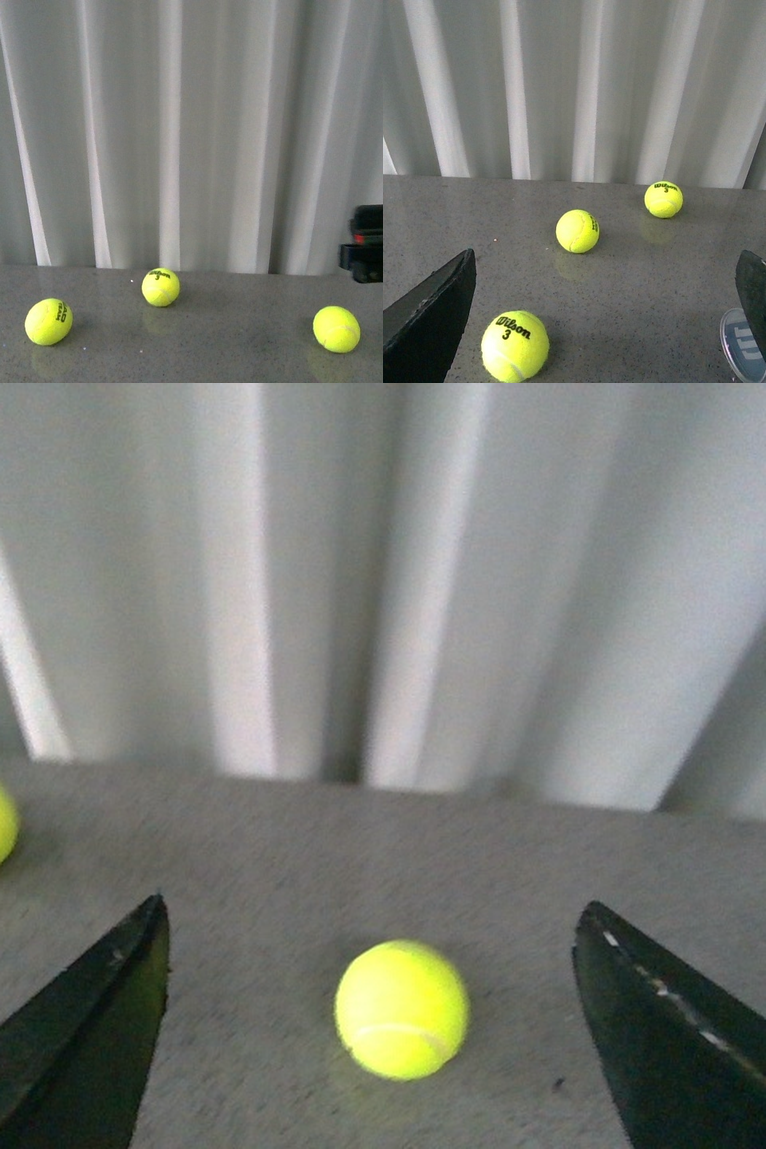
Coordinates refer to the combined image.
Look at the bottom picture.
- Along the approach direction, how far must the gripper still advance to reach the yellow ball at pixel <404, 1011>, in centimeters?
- 12.8 cm
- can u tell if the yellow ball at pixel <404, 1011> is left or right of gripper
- right
